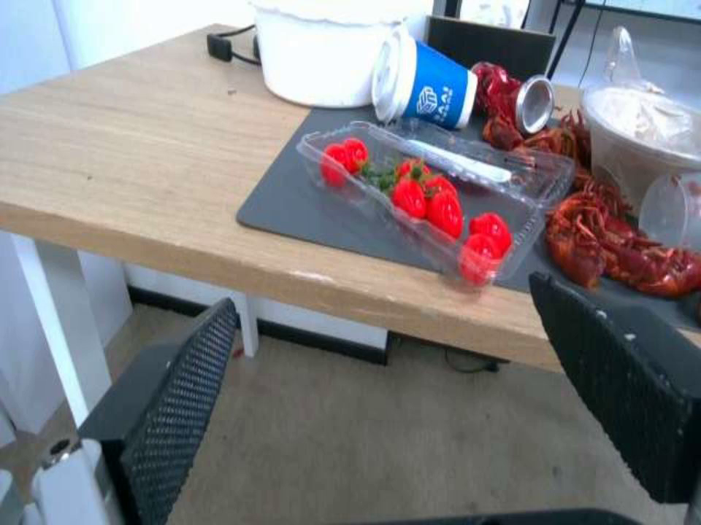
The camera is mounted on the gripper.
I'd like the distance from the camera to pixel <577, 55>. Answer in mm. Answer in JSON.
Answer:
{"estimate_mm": 2164}
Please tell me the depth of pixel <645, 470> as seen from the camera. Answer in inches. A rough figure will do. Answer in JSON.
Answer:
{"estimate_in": 3}
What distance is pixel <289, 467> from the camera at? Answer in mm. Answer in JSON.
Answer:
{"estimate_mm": 910}
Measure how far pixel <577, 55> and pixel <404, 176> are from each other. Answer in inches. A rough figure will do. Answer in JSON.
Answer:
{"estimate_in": 98}
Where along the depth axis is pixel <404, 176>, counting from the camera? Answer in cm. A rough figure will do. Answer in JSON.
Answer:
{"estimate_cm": 28}
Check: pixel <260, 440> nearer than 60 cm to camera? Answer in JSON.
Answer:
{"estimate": false}
